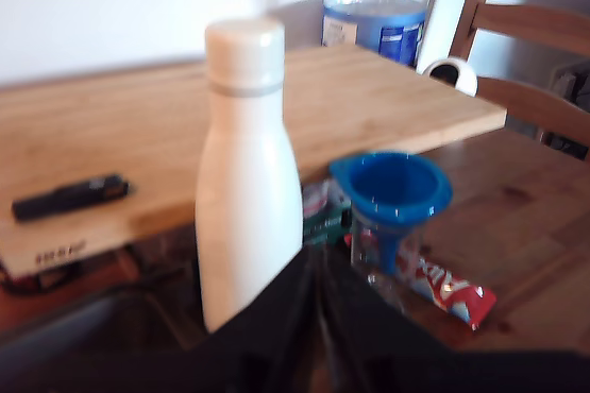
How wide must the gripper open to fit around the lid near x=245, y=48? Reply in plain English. The true width of the lid near x=245, y=48 is 0.040 m.
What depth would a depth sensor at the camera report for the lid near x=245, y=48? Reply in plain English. The range from the camera to the lid near x=245, y=48 is 0.243 m.
